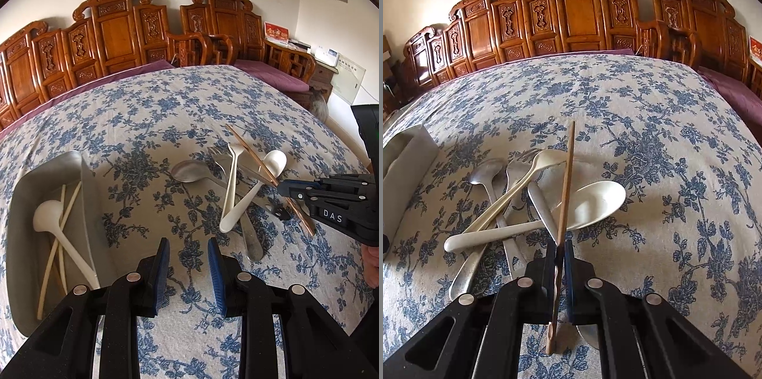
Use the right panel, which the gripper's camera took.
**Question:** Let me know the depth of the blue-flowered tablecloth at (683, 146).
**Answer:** 19.0 cm

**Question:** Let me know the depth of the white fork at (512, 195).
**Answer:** 15.6 cm

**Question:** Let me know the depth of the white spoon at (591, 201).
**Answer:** 14.4 cm

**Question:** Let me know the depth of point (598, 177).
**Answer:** 17.3 cm

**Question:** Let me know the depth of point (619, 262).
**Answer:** 12.5 cm

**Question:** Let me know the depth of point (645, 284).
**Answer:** 11.3 cm

